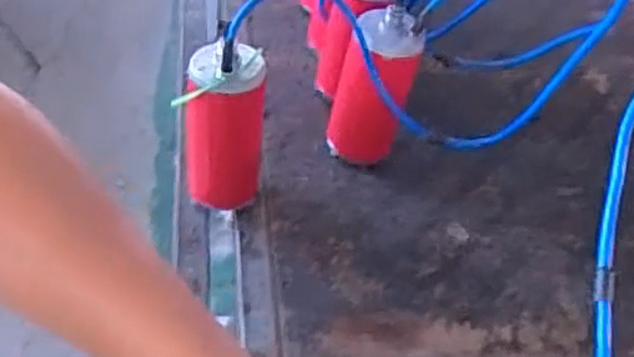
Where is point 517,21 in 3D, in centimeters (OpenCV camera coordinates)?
(29.8, -23.6, 119.5)

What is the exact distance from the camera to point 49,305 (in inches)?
14.84

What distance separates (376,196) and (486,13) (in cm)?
43.6

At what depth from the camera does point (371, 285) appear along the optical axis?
2.600 feet

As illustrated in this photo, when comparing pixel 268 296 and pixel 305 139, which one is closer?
pixel 268 296

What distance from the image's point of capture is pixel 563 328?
78.8 cm

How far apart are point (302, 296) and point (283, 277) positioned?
2.7 centimetres

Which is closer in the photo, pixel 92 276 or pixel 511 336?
pixel 92 276

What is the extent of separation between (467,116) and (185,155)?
377mm

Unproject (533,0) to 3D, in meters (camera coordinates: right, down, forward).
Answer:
(0.334, -0.277, 1.239)

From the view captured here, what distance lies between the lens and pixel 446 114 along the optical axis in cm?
97.0

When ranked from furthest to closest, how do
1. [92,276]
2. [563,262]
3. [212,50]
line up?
[563,262] > [212,50] > [92,276]

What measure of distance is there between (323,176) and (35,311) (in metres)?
0.529

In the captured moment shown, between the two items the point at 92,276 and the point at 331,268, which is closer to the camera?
the point at 92,276

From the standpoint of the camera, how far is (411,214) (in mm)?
866

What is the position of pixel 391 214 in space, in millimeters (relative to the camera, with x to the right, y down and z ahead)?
(79, 38, 862)

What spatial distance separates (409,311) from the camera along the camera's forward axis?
777 mm

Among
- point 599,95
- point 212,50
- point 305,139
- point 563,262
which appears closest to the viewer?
point 212,50

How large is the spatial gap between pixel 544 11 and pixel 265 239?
2.201ft

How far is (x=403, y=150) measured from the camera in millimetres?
915

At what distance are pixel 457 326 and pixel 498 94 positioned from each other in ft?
1.049

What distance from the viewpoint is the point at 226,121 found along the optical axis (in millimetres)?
735

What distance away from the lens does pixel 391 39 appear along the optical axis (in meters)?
0.796
